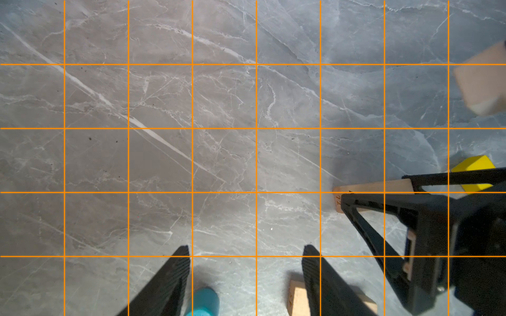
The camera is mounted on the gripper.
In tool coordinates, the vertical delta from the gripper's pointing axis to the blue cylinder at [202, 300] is 8.0 centimetres down.
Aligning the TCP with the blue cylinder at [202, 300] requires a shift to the left.
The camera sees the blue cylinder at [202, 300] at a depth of 14.8 centimetres.
